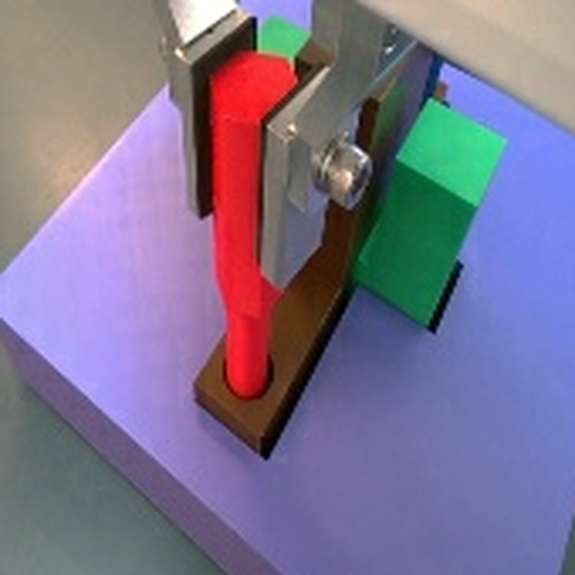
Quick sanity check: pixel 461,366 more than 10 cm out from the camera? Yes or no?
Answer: yes
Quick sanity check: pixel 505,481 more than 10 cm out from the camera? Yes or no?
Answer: yes
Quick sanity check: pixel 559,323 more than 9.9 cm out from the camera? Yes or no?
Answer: yes
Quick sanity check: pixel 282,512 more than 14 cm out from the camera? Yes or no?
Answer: yes
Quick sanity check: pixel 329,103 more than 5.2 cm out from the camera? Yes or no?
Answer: yes
